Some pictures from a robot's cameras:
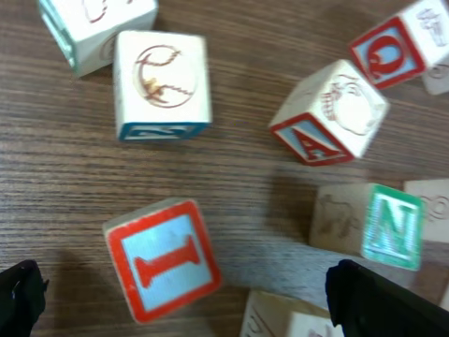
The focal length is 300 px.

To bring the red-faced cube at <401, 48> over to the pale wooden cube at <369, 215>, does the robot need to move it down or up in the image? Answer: down
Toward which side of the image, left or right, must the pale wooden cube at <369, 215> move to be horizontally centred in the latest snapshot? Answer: left
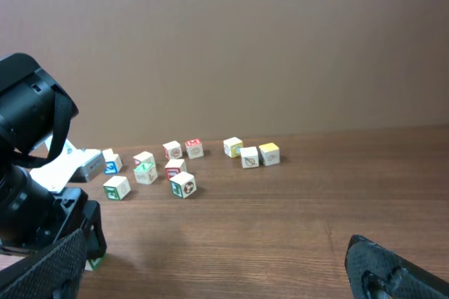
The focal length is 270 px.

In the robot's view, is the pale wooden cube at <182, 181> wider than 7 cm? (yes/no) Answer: no
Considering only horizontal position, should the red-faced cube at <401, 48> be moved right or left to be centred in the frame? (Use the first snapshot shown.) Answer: left
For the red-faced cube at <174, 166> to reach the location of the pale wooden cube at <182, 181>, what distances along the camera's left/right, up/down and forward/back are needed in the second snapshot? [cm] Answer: right by 1.9 cm; down by 2.1 cm; back by 4.7 cm
